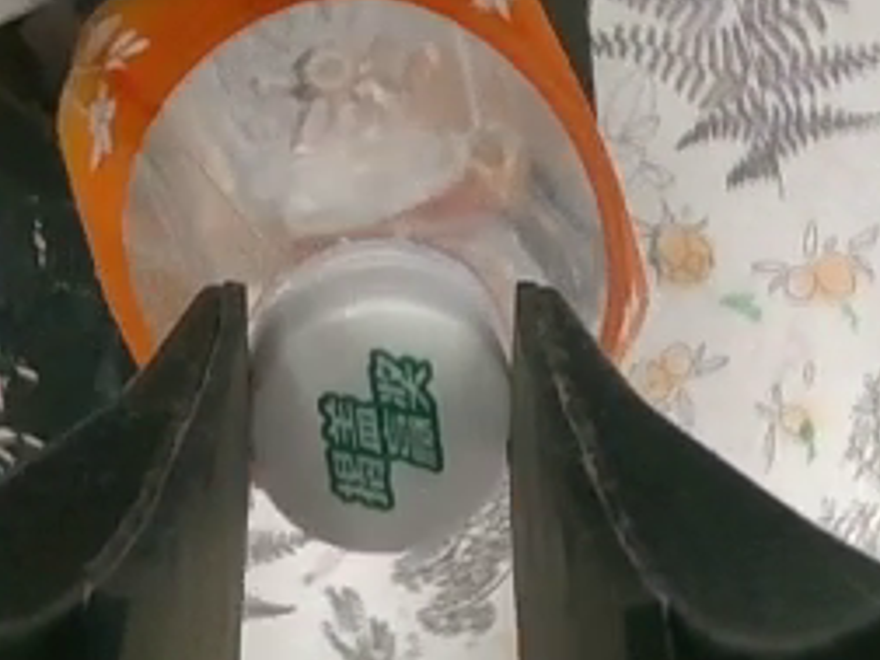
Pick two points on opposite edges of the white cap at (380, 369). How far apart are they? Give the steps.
True span ≈ 3.3 cm
Endpoints: (380, 242), (380, 550)
Span in the image = 550 - 242 = 308 px
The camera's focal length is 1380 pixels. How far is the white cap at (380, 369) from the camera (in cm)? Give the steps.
Distance from the camera = focal length * true span / span in the image = 1380 * 3.3 / 308 = 14.8 cm
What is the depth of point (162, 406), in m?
0.11
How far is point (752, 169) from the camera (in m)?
0.41
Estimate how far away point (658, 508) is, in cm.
8.7
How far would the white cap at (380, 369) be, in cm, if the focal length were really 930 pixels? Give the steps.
Distance from the camera = focal length * true span / span in the image = 930 * 3.3 / 308 = 10.0 cm
